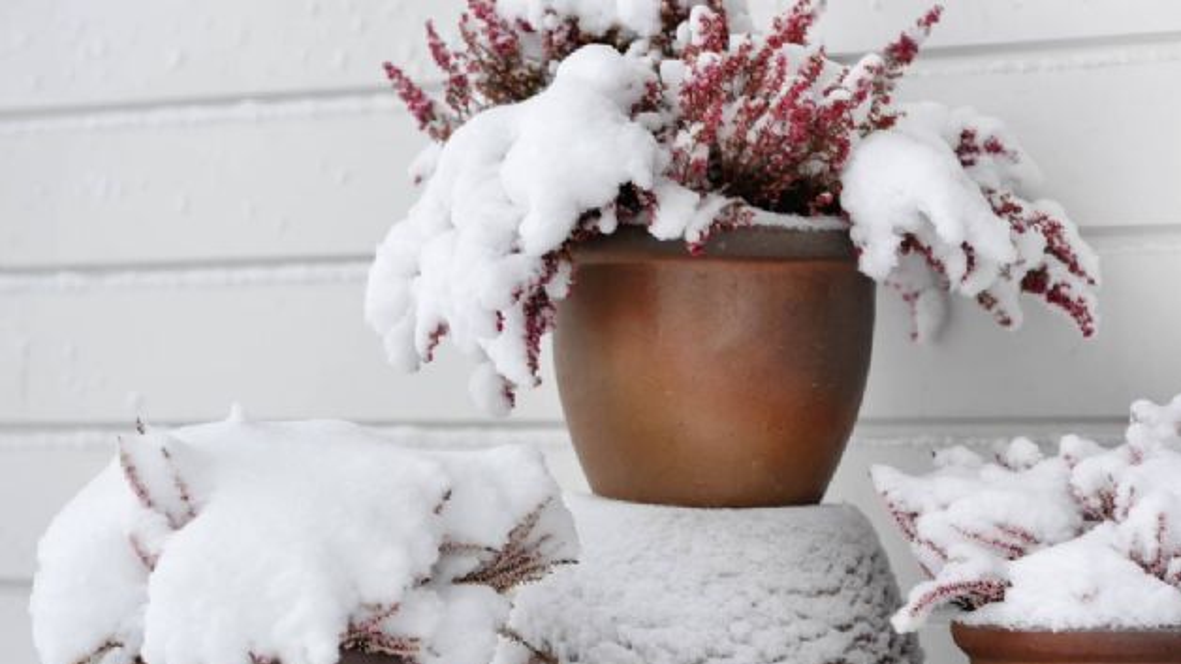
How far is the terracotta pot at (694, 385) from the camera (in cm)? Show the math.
Opposite edges: (554, 366), (869, 366)
Actual span ≈ 22.2 cm
Apparent span = 869 − 554 = 315 px
Focal length ≈ 5260 px
Distance from the camera = focal length × actual span ÷ apparent span = 5260 × 22.2 ÷ 315 = 370.7 cm
